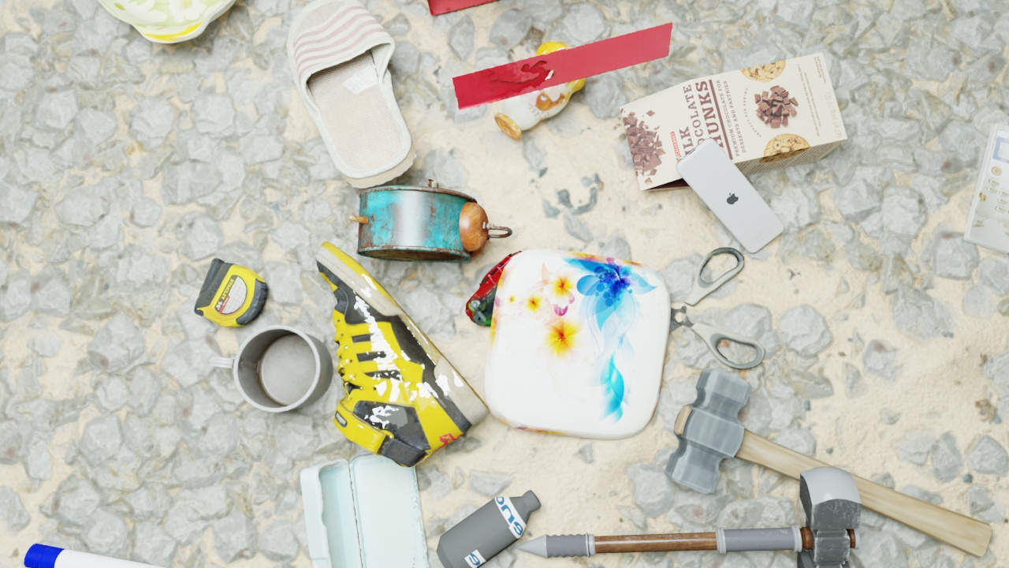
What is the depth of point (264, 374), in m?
0.695
